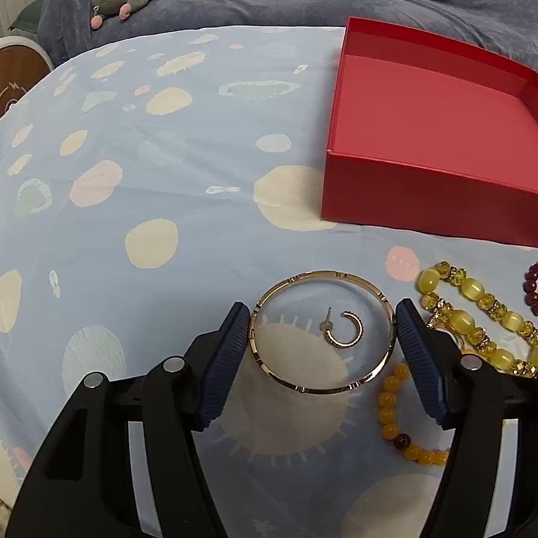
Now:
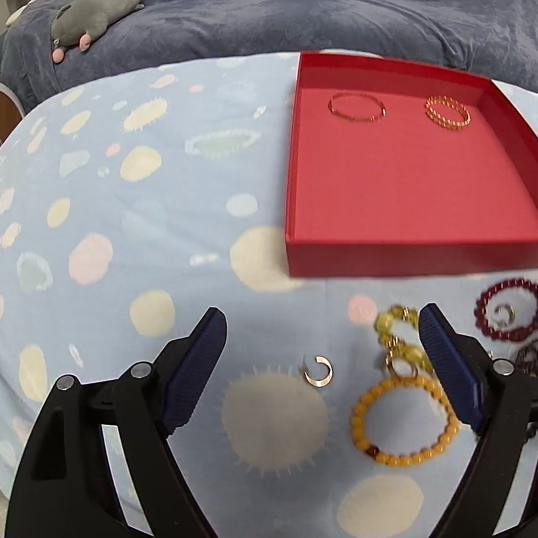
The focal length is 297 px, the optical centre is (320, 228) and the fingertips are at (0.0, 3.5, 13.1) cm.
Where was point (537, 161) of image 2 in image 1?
out of view
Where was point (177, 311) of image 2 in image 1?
[180, 242]
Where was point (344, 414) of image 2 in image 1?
[369, 390]
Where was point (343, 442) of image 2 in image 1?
[365, 426]
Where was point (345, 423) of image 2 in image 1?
[370, 401]
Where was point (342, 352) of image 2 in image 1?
[375, 311]
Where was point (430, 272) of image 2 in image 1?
[478, 235]
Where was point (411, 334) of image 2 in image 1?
[456, 299]
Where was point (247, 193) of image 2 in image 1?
[280, 134]
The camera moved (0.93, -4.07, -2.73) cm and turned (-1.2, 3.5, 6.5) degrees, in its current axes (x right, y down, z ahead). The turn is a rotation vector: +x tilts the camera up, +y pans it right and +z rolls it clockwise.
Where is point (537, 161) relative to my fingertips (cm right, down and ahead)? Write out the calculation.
In image 1: out of view, so can't triangulate
Depth ≈ 23.4 cm
Right of the camera ≈ 21.7 cm
Down from the camera ≈ -6.7 cm
Offset = (right, down, depth) - fingertips = (21.7, -6.7, 23.4) - (0.0, 3.5, 13.1) = (21.7, -10.2, 10.3) cm
Would closing now pinch that exact spot? no
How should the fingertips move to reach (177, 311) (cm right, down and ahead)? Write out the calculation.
In image 1: (180, 242)
Lens distortion: too large to triangulate
Depth ≈ 17.2 cm
Right of the camera ≈ -9.3 cm
Down from the camera ≈ 5.4 cm
Offset = (right, down, depth) - fingertips = (-9.3, 5.4, 17.2) - (0.0, 3.5, 13.1) = (-9.3, 1.9, 4.1) cm
Would closing now pinch that exact spot? no
